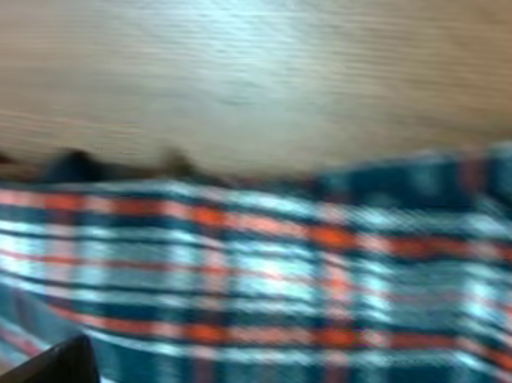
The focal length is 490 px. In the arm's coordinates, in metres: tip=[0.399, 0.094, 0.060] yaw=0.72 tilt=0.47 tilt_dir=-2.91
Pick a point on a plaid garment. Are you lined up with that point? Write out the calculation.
Plaid garment: at (319, 313)
Where the gripper would land: (395, 280)
Error right in the picture ≈ -0.026 m
Error up in the picture ≈ -0.018 m
Picture right, in the arm's axes = (cos(yaw), sin(yaw)) = (cos(0.72), sin(0.72)) = (0.752, 0.659)
Picture up, in the arm's axes = (-sin(yaw), cos(yaw)) = (-0.659, 0.752)
Move = error right × picture right + error up × picture up = -0.026 × (0.752, 0.659) + (-0.018) × (-0.659, 0.752) = (-0.008, -0.031) m
Goal = tip + move = (0.399, 0.094) + (-0.008, -0.031) = (0.391, 0.063) m
Distance to move = √((-0.008)² + (-0.031)²) = 0.032 m
Lined up (within 0.02 m)? 0.032 ≥ 0.02, so no
